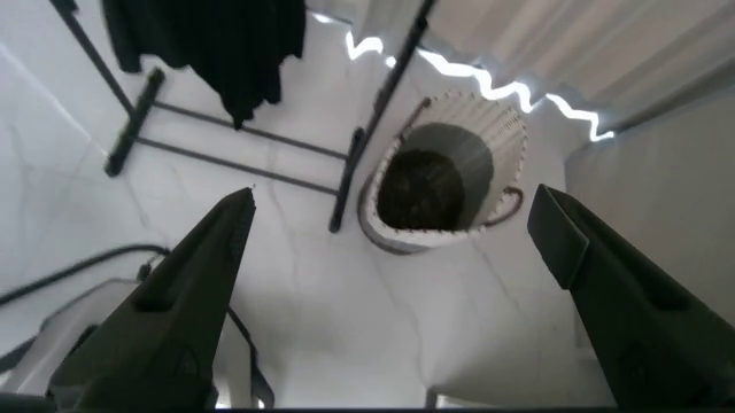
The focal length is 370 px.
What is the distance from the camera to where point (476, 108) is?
101.4cm

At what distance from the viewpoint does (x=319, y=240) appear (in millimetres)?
1216

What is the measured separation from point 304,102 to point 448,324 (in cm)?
92.1

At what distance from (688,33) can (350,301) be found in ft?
4.412

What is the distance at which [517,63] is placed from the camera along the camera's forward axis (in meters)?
1.427

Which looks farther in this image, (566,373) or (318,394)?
(566,373)

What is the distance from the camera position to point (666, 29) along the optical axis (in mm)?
1145

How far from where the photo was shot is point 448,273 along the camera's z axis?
1.281m

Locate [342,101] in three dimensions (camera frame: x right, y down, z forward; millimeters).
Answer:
(-85, -394, 1384)

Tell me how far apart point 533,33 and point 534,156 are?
1.576ft

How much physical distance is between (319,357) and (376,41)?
3.800 feet

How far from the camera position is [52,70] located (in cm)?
117.1

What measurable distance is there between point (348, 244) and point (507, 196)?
0.540 metres

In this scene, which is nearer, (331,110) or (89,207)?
(89,207)

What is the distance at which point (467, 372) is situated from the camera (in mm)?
1199

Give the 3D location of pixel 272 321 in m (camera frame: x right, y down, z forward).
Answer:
(-0.279, 0.345, 1.117)

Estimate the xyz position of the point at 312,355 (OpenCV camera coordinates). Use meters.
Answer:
(-0.158, 0.445, 1.114)

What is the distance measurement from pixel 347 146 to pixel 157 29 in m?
0.832

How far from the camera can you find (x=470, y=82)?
1.543 meters

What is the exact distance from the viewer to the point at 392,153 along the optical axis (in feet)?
2.863
